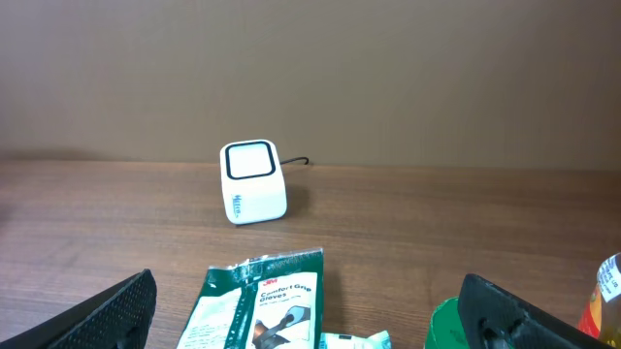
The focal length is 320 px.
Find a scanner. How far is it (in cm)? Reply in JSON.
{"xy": [253, 181], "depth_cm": 45.3}
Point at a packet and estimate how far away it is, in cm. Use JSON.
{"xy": [259, 310], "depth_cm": 28.5}
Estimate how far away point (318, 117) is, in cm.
60.6
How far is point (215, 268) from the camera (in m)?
0.37
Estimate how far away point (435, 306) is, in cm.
31.5
